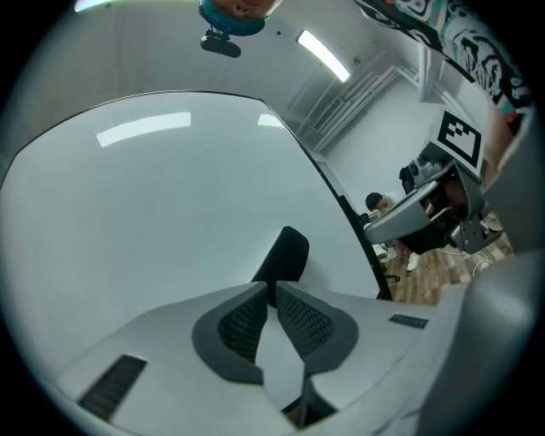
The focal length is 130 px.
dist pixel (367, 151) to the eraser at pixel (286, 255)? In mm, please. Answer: 3461 mm or so.
